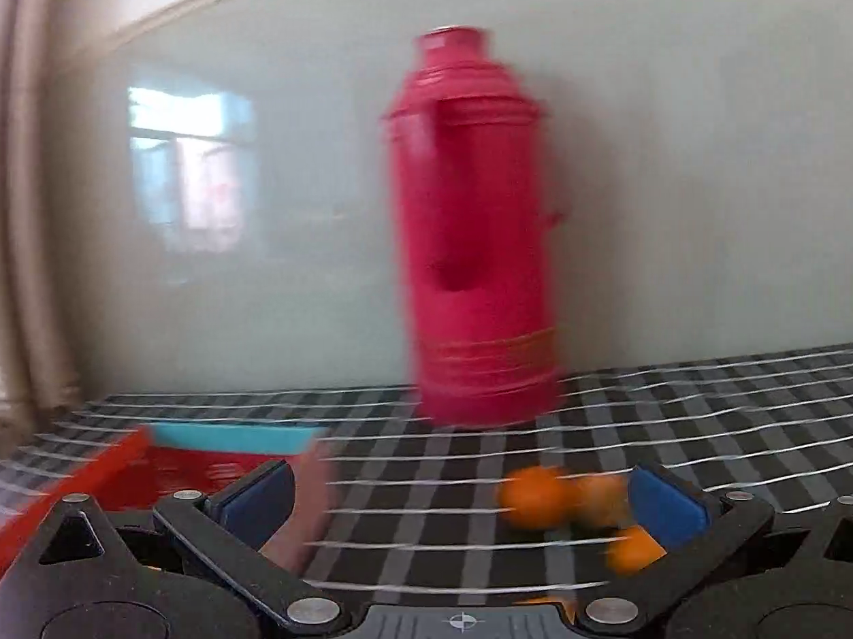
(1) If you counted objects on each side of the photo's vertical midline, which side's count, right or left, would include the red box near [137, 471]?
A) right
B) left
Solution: B) left
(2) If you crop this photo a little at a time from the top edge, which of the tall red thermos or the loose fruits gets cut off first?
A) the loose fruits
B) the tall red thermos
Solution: B) the tall red thermos
